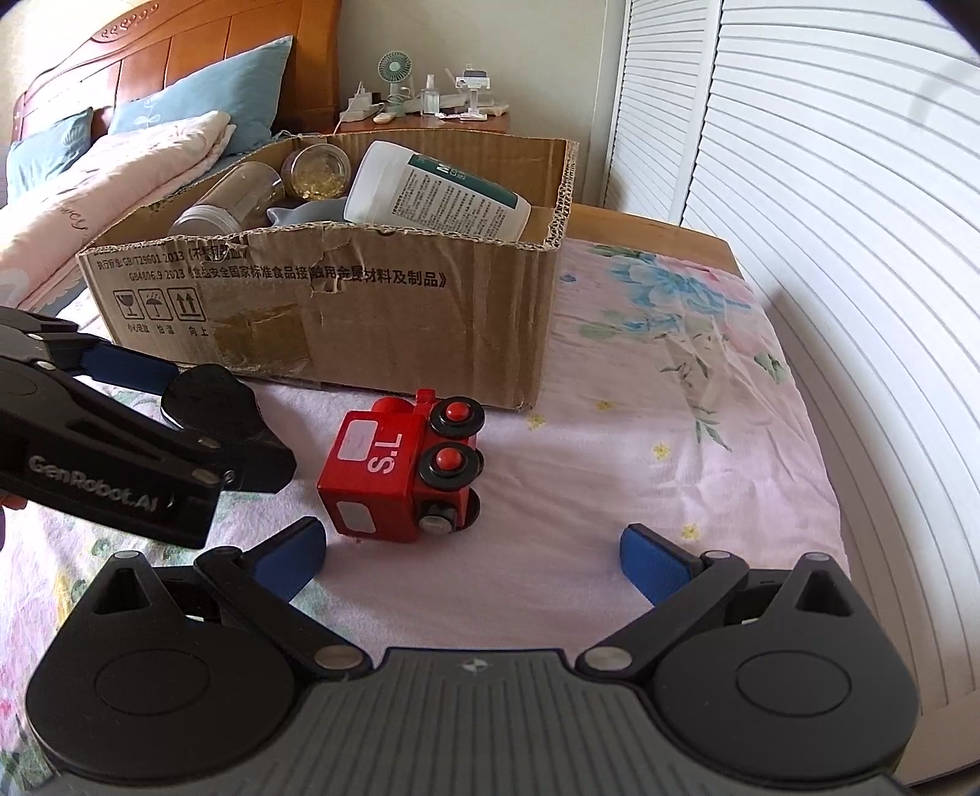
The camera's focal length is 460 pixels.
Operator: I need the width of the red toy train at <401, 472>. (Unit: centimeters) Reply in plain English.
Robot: The real width of the red toy train at <401, 472> is roughly 5.1 cm.
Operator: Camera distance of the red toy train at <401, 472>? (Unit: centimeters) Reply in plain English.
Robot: From the viewpoint of this photo, the red toy train at <401, 472> is 13.9 cm away.
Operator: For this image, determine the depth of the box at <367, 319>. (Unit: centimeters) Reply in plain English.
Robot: The camera is separated from the box at <367, 319> by 16.8 cm.
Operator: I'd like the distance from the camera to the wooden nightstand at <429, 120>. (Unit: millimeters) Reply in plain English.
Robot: In this image, the depth of the wooden nightstand at <429, 120> is roughly 1028 mm.
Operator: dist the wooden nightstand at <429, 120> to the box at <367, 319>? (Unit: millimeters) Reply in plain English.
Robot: The straight-line distance between the wooden nightstand at <429, 120> and the box at <367, 319> is 1156 mm.
